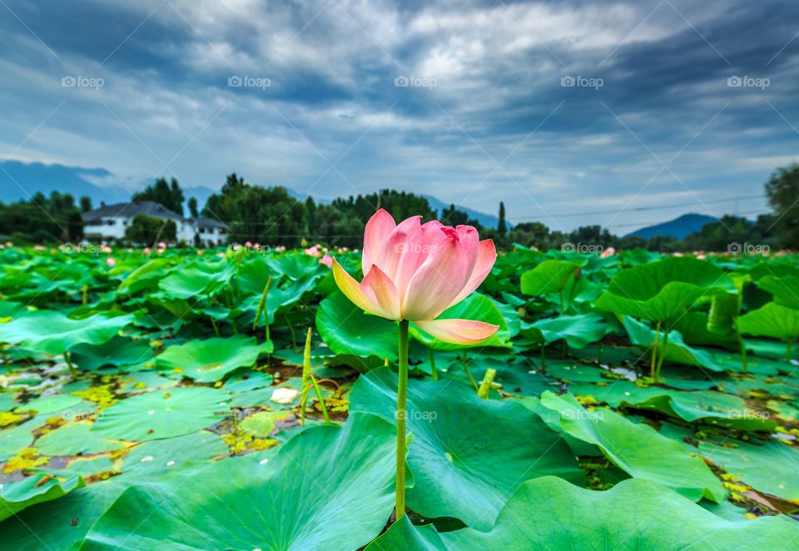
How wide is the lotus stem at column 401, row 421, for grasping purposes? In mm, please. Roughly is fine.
I'd put it at 9 mm.
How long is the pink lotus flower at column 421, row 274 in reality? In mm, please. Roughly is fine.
I make the pink lotus flower at column 421, row 274 about 232 mm.
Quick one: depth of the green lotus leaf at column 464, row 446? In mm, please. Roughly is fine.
About 646 mm from the camera.
